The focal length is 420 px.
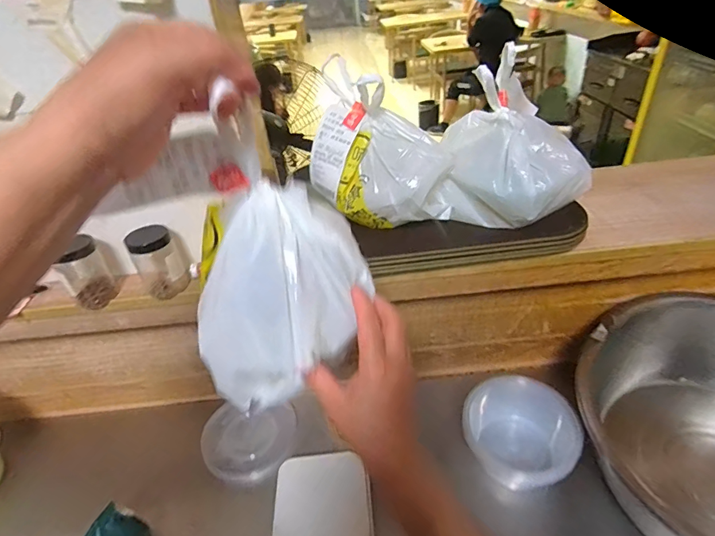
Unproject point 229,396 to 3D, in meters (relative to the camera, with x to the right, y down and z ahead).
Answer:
(-0.115, 0.116, 0.380)

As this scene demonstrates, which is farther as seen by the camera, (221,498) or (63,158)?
(221,498)

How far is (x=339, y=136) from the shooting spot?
0.572 meters

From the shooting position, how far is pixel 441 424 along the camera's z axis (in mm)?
863

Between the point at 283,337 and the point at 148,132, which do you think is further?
the point at 283,337

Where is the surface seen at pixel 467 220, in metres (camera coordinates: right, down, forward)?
(0.166, -0.071, 0.637)

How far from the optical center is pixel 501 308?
28.62 inches

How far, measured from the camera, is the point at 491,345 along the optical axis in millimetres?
804

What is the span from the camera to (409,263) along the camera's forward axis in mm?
602

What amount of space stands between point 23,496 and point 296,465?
49.3 centimetres

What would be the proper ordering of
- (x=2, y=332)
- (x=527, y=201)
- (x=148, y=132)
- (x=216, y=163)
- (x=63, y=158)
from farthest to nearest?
(x=2, y=332)
(x=527, y=201)
(x=216, y=163)
(x=148, y=132)
(x=63, y=158)

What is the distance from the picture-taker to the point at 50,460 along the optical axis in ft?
2.588

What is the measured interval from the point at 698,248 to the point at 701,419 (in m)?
0.316

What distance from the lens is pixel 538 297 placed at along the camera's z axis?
2.335 feet

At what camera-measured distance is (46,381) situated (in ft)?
2.612

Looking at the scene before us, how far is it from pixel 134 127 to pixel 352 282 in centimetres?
21.5

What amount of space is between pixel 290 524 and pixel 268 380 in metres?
0.370

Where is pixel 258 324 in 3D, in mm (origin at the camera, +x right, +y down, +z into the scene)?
(-78, 44, 333)

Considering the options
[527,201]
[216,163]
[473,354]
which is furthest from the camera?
[473,354]

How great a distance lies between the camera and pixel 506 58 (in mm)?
541

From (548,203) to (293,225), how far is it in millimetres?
407

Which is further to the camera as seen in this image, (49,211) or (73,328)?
(73,328)

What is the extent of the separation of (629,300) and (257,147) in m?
0.699
